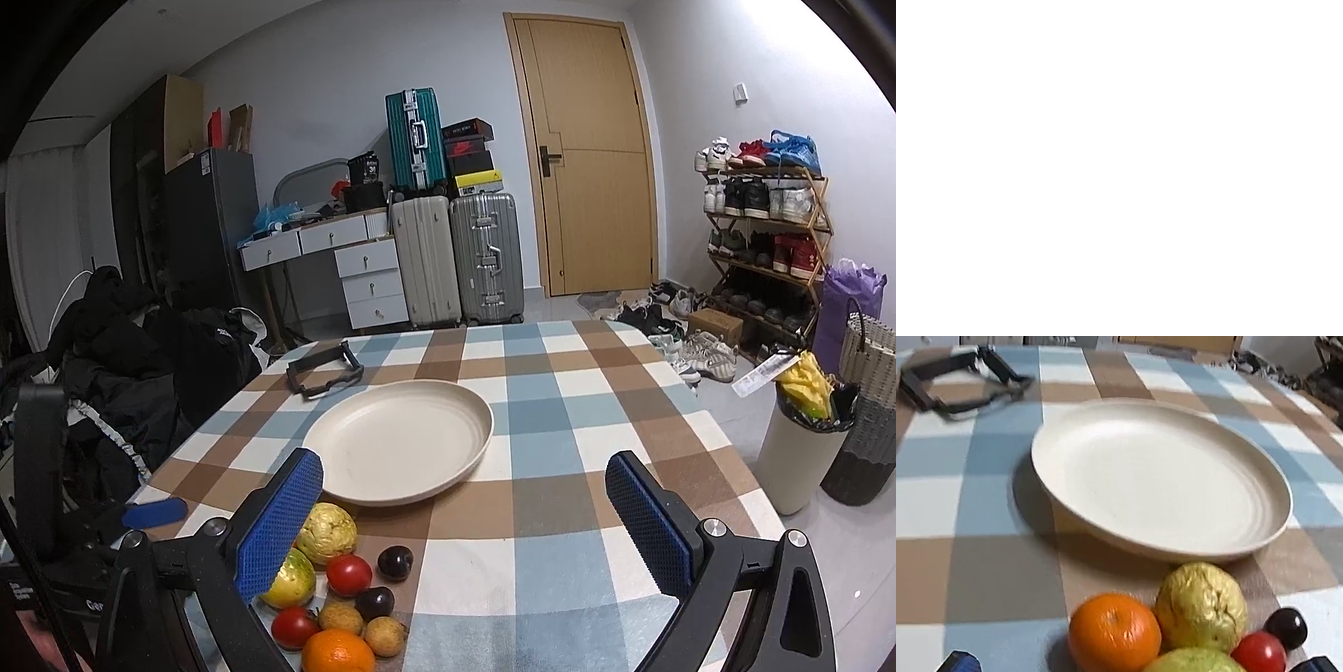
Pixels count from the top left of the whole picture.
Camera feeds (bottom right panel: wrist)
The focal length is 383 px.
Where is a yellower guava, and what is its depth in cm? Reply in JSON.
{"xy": [1199, 608], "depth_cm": 16.2}
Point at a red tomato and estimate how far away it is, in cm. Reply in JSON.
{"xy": [1259, 660], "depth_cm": 16.8}
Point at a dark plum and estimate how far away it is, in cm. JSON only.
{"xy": [1287, 626], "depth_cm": 19.5}
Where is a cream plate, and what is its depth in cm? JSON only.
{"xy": [1161, 486], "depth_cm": 29.1}
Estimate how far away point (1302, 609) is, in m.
0.23
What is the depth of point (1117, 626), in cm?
15.9
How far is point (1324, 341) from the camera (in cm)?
146.4
